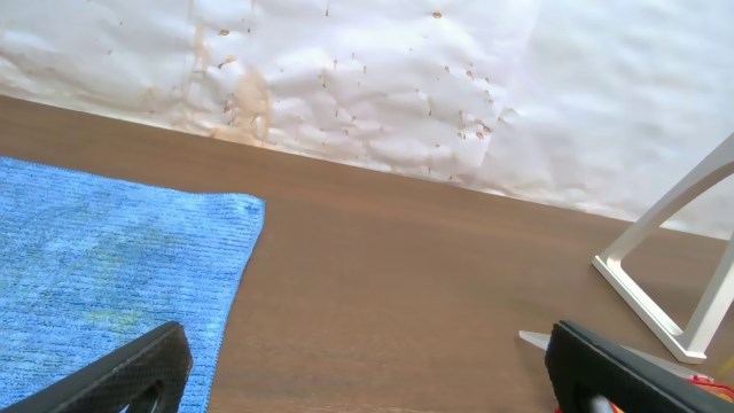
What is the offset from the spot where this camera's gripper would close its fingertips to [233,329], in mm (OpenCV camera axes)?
(-100, 62, 200)

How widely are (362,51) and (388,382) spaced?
462 mm

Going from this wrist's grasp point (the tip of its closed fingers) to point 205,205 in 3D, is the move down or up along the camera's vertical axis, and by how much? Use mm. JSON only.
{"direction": "up", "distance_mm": 38}

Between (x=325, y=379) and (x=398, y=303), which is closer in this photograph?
(x=325, y=379)

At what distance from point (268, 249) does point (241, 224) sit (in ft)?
0.15

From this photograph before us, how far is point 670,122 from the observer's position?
2.086ft

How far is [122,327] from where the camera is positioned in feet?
0.90

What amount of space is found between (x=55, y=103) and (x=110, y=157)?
206 millimetres

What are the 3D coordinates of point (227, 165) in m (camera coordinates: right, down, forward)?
(-0.187, -0.060, 0.530)

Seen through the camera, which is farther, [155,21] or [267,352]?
[155,21]

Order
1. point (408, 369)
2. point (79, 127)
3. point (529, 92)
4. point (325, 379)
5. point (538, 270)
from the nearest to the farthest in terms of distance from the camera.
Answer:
point (325, 379) < point (408, 369) < point (538, 270) < point (79, 127) < point (529, 92)

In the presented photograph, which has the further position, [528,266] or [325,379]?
[528,266]

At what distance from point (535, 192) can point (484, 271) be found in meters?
0.31

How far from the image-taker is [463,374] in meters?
0.31

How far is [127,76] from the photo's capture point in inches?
22.13

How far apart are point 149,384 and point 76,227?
1.132ft

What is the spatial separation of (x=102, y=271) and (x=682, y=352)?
1.875 feet

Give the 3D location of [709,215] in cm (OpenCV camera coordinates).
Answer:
(68.7, 1.4, 72.3)

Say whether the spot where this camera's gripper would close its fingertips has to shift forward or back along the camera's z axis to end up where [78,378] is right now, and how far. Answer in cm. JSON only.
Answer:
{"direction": "back", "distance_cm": 2.6}

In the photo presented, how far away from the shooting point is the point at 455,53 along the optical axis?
1.854 ft

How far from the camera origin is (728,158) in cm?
37.7

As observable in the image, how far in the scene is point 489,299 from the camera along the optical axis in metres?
0.40

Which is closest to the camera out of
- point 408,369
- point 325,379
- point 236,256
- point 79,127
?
point 325,379

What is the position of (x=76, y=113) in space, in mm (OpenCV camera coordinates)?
(-432, -145, 563)

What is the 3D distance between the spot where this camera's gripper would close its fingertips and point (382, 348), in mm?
234

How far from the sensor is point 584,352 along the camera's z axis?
7.7cm

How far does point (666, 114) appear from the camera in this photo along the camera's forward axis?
0.63 metres
